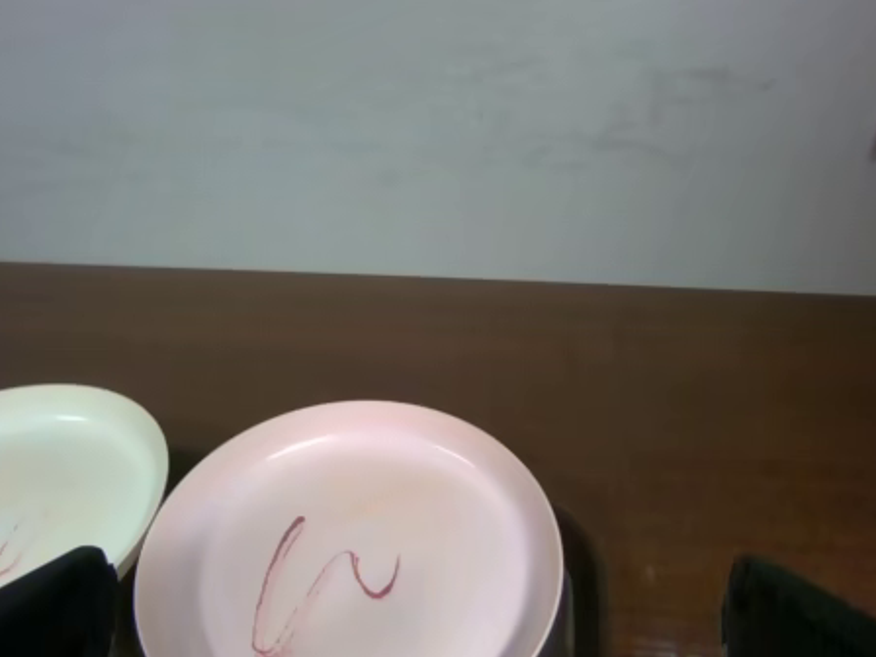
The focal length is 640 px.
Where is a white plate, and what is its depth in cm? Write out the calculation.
Position in the image: (352, 560)
Endpoints: (141, 552), (560, 552)
Apparent size = 560 − 141 = 419 px
True size ≈ 18.2 cm
Distance = focal length × true size ÷ apparent size = 640 × 18.2 ÷ 419 = 27.8 cm
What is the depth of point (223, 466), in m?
0.319
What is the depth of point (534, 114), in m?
0.503
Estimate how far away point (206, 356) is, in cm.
47.6
